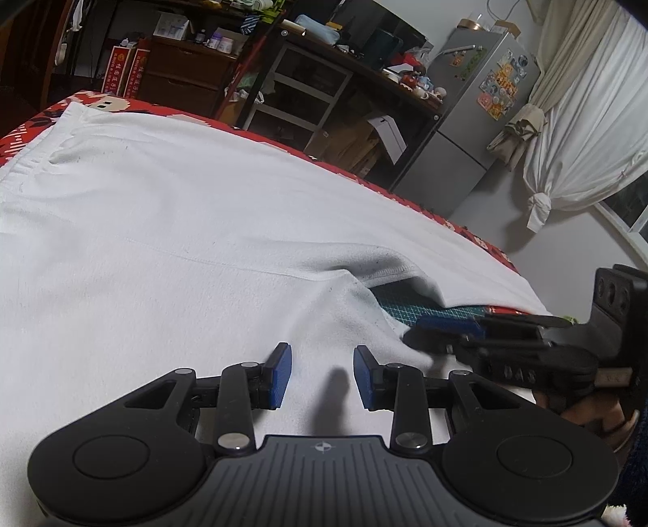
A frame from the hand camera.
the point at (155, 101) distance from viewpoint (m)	1.24
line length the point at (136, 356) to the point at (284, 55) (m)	1.82
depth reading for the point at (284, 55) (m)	1.35
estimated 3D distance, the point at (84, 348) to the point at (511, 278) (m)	0.67
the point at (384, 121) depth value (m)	1.43
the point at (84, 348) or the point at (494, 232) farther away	point at (494, 232)
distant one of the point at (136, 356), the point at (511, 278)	point at (511, 278)
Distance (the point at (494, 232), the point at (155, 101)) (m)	2.13
